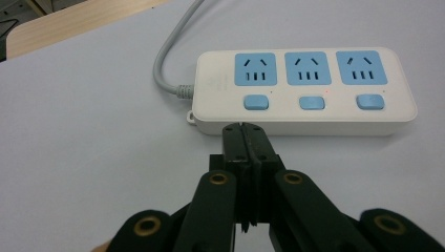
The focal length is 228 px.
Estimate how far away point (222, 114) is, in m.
0.173
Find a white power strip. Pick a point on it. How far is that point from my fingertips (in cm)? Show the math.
Where the fingertips would meet: at (242, 139), depth ≈ 11.2 cm
White power strip: at (304, 90), depth ≈ 17.6 cm
Forward = object depth − fingertip depth = 17.6 − 11.2 = 6.4 cm
Right of the fingertips ≈ 5.4 cm
Down from the fingertips ≈ -3.4 cm
Distance = √(forward² + right² + down²) = √(6.4² + 5.4² + (-3.4)²) = 9.0 cm
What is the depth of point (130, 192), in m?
0.182
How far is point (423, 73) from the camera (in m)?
0.207
